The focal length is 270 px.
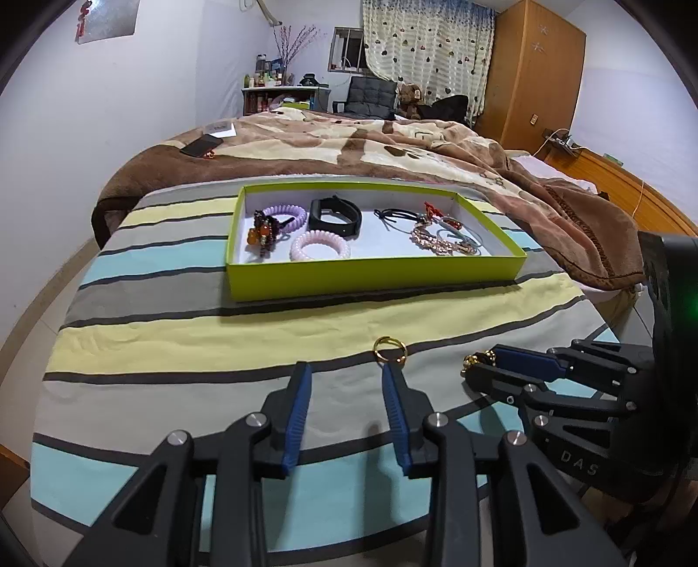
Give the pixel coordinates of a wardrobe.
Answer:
(532, 70)

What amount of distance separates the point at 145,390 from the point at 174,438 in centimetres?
9.0

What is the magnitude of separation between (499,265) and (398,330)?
0.421 ft

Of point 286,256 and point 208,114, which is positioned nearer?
point 286,256

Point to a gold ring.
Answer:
[389,349]

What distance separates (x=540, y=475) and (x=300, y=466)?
0.341 ft

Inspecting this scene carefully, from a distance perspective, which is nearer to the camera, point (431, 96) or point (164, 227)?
point (164, 227)

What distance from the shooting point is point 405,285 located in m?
0.209

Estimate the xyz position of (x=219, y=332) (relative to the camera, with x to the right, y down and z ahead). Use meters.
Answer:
(-0.082, 0.021, 0.161)

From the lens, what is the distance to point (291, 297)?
0.188 metres

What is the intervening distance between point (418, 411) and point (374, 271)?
12.2 cm

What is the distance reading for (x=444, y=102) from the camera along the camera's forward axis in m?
1.869

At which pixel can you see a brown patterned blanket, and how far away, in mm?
(349, 144), 788 mm

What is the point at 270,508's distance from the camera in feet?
0.303

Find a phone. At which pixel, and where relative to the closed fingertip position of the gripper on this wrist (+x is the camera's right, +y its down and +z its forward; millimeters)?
[202,146], offset (-437, -502, 504)

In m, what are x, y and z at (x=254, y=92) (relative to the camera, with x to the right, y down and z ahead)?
(-0.854, -1.936, 1.843)

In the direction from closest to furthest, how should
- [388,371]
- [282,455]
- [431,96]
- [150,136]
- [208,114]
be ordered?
1. [282,455]
2. [388,371]
3. [150,136]
4. [208,114]
5. [431,96]

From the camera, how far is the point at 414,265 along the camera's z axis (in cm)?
19.5

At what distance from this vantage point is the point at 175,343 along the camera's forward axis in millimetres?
148

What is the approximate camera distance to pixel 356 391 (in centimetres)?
14.5

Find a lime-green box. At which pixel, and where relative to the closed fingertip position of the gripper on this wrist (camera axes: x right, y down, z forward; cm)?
(376, 279), offset (2.3, -5.0, 6.6)

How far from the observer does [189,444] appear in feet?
0.201
